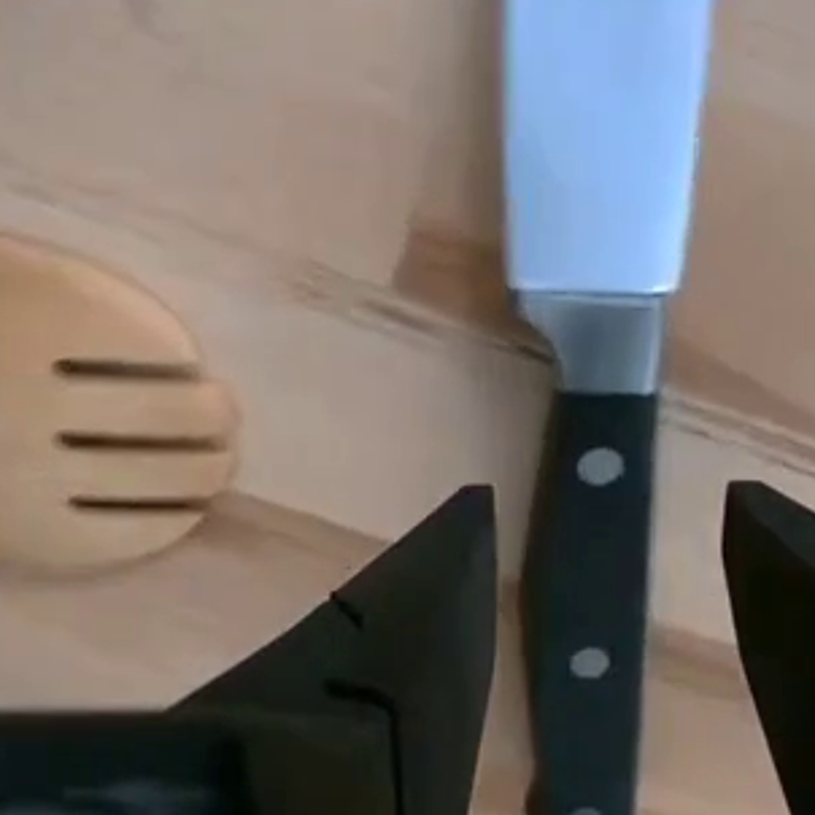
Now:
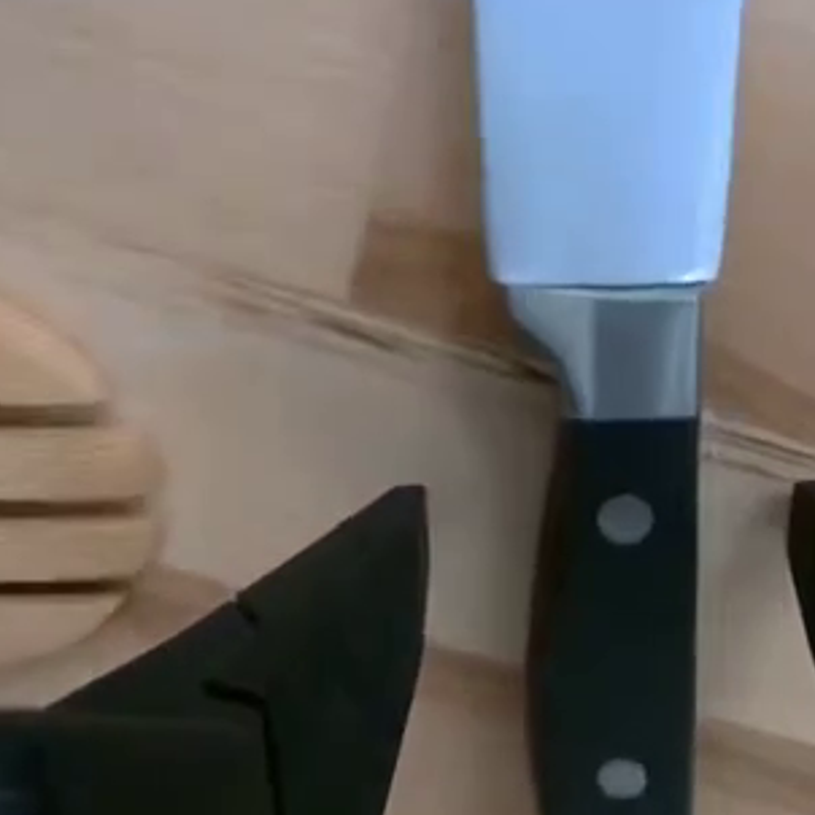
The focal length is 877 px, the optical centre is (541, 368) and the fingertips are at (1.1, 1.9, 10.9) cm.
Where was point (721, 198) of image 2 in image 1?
[682, 233]
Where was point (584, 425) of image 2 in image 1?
[572, 396]
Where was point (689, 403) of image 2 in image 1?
[651, 382]
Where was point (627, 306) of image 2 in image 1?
[609, 309]
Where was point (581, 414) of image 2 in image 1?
[570, 388]
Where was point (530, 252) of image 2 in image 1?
[537, 265]
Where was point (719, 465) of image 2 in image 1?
[671, 427]
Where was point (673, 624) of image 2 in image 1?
[631, 546]
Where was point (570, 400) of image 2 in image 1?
[562, 377]
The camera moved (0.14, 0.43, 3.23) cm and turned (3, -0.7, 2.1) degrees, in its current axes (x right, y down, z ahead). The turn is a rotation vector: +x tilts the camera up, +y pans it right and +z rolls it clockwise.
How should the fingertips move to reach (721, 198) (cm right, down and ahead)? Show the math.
In image 1: (682, 233)
Lens distortion: small
Corrected for the turn = (682, 233) rotated by (-3, 0.7, -2.1) degrees = (688, 274)
Disparity in y = 274 - 198 = 76 px
Pixels from centre = 274 - 368 = -94 px
Depth = (focal length · move down - pixels from centre · move ahead) / disparity = (877 · 0.43 - (-94) · 3.23) / 76 = (377.11 - (-303.62)) / 76 = 680.73 / 76 = 9.0 cm
Right of the camera = (x - centre x) · depth / focal length = (721 - 541) · 9.0 / 877 = 1.8 cm
Down from the camera = (y - centre y) · depth / focal length = (198 - 368) · 9.0 / 877 = -1.7 cm
Offset = (right, down, depth) - fingertips = (1.8, -1.7, 9.0) - (1.1, 1.9, 10.9) = (0.7, -3.6, -1.9) cm
Is that point where the fingertips would close? no
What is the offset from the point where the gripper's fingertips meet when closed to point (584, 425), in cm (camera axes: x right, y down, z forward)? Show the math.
In image 1: (572, 396)
Lens distortion: small, but the point shifts too little to triangulate reliably
Depth by eye ≈ 9.5 cm
Right of the camera = (x - centre x) · depth / focal length = (584 - 541) · 9.5 / 877 = 0.5 cm
Down from the camera = (y - centre y) · depth / focal length = (425 - 368) · 9.5 / 877 = 0.6 cm
Offset = (right, down, depth) - fingertips = (0.5, 0.6, 9.5) - (1.1, 1.9, 10.9) = (-0.6, -1.3, -1.4) cm
Is that point where the fingertips would close? maybe
